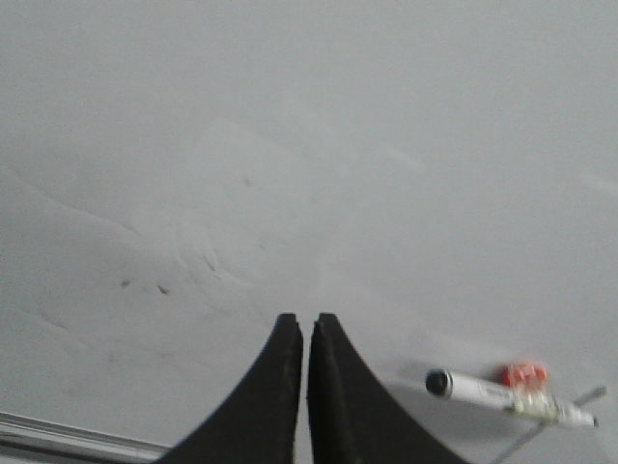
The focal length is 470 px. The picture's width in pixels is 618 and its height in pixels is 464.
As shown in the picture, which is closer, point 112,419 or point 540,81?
point 540,81

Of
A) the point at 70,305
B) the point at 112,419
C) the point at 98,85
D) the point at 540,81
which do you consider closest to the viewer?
the point at 98,85

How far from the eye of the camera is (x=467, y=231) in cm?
23.8

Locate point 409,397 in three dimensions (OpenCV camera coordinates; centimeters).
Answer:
(6.4, 11.8, 30.6)

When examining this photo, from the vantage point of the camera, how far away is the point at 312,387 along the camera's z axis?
0.348 feet

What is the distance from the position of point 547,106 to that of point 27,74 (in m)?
0.208

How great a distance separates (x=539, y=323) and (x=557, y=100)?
0.457 feet

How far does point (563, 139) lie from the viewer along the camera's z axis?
0.710ft

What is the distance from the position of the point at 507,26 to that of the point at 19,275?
0.235 meters

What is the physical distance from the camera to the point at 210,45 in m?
0.178

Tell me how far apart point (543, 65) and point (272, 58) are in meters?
0.111

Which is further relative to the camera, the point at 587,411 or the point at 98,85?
the point at 587,411

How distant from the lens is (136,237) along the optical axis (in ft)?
0.710

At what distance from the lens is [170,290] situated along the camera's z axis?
0.769 feet

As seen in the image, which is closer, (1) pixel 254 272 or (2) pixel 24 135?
(2) pixel 24 135

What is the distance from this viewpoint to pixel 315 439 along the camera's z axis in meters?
0.100

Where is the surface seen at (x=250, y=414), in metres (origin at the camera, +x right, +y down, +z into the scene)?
(-0.009, 0.030, 0.072)

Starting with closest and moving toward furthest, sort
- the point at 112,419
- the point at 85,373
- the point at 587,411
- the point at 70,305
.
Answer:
the point at 70,305, the point at 85,373, the point at 112,419, the point at 587,411

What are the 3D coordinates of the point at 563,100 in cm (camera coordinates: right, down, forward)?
(10.9, -4.8, 20.6)

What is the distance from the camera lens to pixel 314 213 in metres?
0.221

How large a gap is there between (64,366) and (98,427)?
54 millimetres

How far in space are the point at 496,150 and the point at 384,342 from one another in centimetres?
12.5

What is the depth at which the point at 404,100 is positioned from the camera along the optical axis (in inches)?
7.84
